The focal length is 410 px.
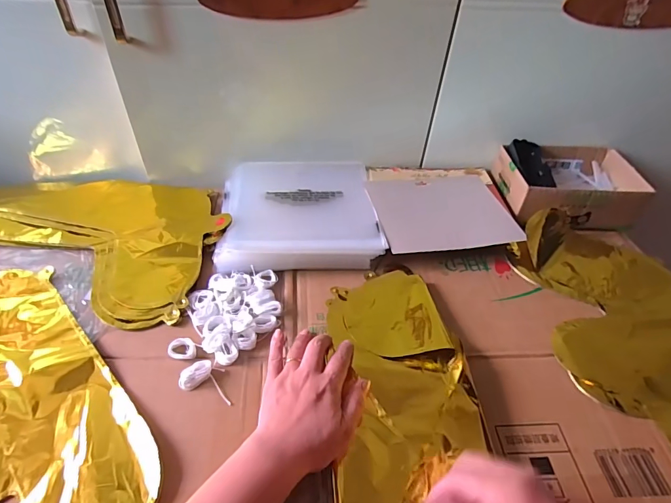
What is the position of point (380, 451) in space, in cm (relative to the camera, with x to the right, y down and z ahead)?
(4.1, 18.7, 38.5)

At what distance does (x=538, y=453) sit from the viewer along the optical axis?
1.318 feet

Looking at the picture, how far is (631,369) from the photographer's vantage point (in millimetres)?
468

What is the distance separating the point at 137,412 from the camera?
38.9 centimetres

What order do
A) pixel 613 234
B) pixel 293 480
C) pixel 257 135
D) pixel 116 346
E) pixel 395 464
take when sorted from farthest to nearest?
pixel 257 135 > pixel 613 234 > pixel 116 346 > pixel 395 464 > pixel 293 480

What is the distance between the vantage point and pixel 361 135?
28.65 inches

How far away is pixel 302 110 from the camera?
2.388ft

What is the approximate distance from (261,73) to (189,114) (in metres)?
0.142

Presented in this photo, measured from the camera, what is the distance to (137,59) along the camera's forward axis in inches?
22.75

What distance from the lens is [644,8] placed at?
55.3 centimetres

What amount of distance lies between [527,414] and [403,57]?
542 mm

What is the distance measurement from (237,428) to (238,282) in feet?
0.589

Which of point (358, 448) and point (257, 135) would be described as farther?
point (257, 135)

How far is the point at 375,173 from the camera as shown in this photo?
68.5 centimetres

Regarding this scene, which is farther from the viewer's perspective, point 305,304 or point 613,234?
point 613,234

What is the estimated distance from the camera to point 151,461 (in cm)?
35.1

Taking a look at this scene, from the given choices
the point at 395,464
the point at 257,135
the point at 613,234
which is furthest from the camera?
the point at 257,135

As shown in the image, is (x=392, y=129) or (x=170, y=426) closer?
(x=170, y=426)

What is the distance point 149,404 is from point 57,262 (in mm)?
269

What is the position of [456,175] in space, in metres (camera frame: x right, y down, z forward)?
(0.201, -0.127, 0.698)

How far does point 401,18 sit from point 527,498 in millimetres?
641

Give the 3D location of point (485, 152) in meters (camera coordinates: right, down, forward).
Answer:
(0.257, -0.171, 0.719)

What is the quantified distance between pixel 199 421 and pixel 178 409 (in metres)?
0.026
